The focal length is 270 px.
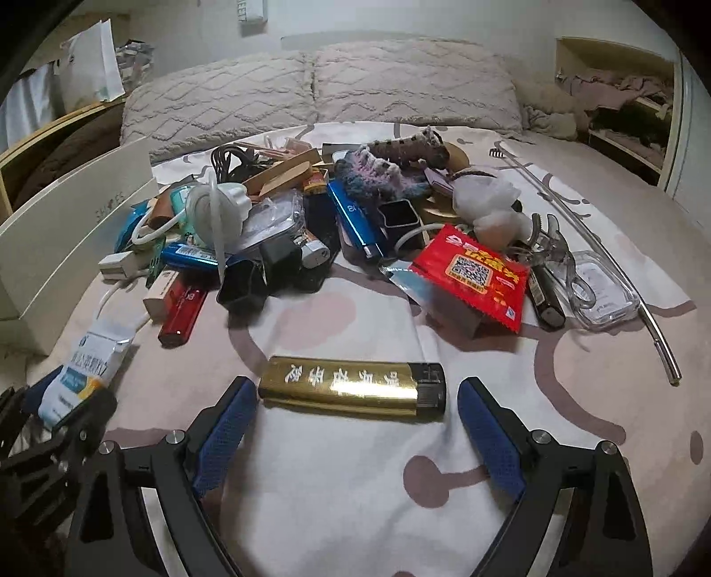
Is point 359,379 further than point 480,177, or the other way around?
point 480,177

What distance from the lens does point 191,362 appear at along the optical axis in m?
0.13

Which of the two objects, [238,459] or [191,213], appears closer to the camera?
[238,459]

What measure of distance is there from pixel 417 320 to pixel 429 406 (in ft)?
0.18

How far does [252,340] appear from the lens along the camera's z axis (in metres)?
0.14

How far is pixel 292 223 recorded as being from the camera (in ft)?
0.61

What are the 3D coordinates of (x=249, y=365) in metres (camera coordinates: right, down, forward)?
(-0.053, 0.030, 0.126)

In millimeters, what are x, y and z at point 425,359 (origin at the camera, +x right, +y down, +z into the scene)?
(31, 25, 122)

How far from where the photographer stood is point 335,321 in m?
0.14

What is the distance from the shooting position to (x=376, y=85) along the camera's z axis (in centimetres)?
59.2

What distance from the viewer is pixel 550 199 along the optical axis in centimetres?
26.6

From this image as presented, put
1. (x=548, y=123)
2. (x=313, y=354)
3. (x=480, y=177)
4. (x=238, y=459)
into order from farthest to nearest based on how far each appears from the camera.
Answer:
(x=548, y=123) > (x=480, y=177) > (x=313, y=354) > (x=238, y=459)

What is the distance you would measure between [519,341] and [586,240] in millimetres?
177

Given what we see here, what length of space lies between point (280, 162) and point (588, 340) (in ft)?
1.07

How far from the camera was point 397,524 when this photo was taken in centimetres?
6.9

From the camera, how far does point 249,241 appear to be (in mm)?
184

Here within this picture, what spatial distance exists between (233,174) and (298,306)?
244 mm
